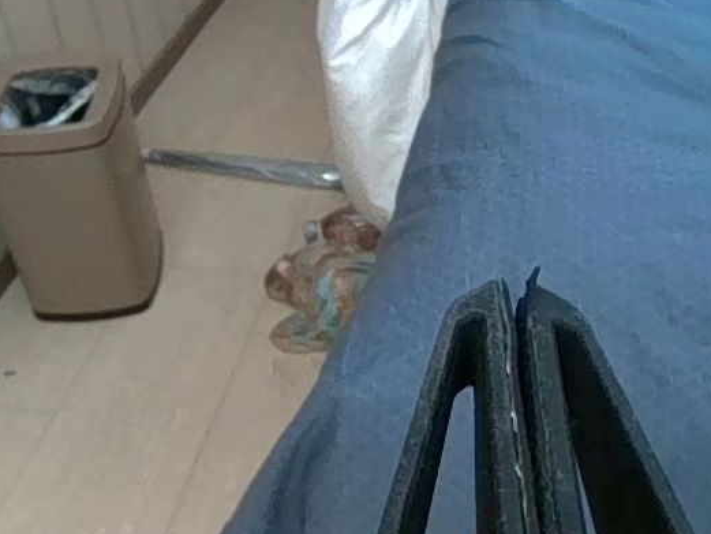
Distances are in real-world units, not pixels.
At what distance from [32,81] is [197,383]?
40.6 cm

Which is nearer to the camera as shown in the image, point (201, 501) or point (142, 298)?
point (201, 501)

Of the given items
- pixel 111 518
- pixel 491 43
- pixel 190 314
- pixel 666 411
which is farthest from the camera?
pixel 190 314

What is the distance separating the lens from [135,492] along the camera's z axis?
926 millimetres

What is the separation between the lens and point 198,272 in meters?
1.189

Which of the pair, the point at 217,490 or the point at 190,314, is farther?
the point at 190,314

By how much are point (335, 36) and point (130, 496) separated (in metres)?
0.522

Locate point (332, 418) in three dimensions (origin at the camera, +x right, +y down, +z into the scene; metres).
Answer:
(-0.010, 0.067, 0.388)

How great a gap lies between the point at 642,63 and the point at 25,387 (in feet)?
2.626

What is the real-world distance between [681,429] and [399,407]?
11.9cm

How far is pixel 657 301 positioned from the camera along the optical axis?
377 mm

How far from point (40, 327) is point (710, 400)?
0.935 metres

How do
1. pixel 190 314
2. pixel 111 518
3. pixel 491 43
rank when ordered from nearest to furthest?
pixel 491 43 → pixel 111 518 → pixel 190 314

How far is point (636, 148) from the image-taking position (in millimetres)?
454

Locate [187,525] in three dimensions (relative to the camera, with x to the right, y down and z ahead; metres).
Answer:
(-0.169, 0.261, 0.893)

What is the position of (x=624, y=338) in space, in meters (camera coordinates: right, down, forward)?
(0.114, 0.030, 0.367)

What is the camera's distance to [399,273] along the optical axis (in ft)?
1.394

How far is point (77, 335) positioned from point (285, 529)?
0.758 m

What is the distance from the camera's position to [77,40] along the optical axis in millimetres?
1311

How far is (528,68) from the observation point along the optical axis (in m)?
0.525

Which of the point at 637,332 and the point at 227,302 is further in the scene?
the point at 227,302

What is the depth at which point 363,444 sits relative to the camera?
38.1cm

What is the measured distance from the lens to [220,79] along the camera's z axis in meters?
1.562
